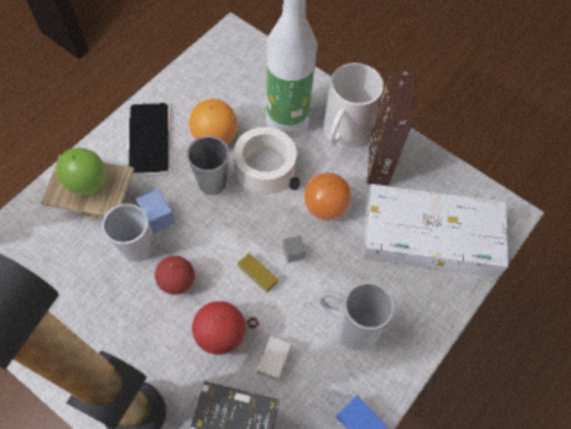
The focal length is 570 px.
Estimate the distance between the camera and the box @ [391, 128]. I'd estimate 85.3 centimetres.
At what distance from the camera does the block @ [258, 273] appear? Looks like 88.6 centimetres.
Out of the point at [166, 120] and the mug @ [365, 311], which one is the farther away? The point at [166, 120] is the more distant one.
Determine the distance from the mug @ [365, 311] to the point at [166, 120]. Roughly 48.7 centimetres in a straight line.
